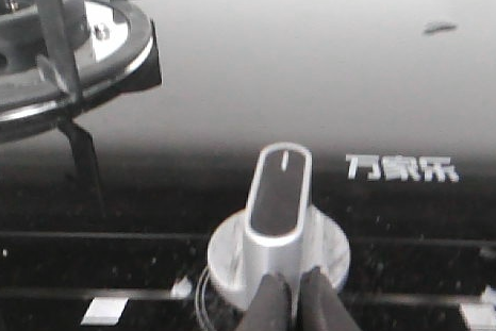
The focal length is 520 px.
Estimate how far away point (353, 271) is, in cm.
17.9
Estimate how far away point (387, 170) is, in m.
0.231
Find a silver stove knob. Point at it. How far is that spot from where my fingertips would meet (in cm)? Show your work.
Where the fingertips would meet: at (293, 310), depth ≈ 11.6 cm
Silver stove knob: at (281, 236), depth ≈ 12.9 cm
Ahead = object depth - fingertip depth = 12.9 - 11.6 = 1.3 cm
Right of the fingertips ≈ -0.3 cm
Down from the fingertips ≈ -1.5 cm
Straight-line distance = sqrt(ahead^2 + right^2 + down^2) = sqrt(1.3^2 + (-0.3)^2 + (-1.5)^2) = 2.0 cm
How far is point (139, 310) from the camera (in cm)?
16.3
